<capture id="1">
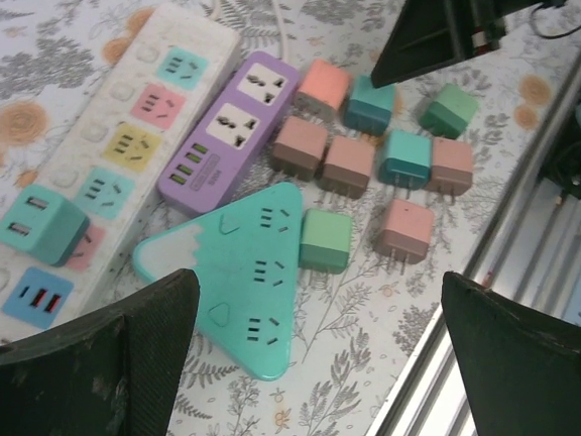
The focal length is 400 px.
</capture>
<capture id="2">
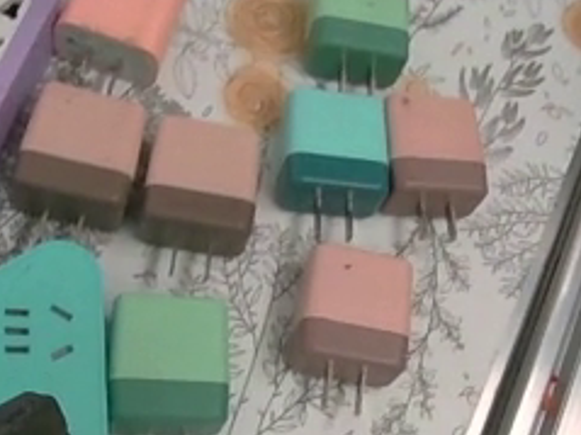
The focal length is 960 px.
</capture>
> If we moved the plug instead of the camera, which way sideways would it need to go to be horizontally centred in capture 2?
Right.
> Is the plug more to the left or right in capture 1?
Left.
